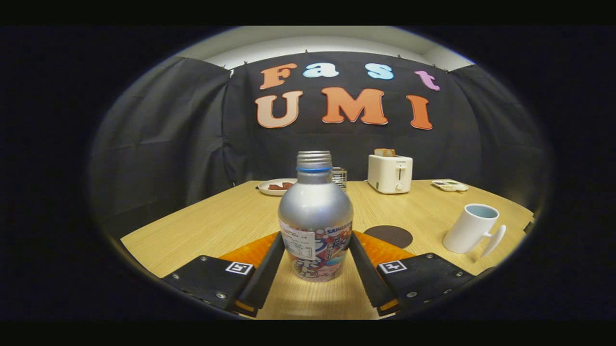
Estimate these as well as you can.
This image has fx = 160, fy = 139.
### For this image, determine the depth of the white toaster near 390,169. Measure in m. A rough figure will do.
0.51

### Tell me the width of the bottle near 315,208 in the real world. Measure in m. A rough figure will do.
0.06

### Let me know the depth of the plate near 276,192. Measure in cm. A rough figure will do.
55

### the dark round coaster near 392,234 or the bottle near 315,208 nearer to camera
bottle

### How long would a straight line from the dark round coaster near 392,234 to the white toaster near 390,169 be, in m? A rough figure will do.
0.31

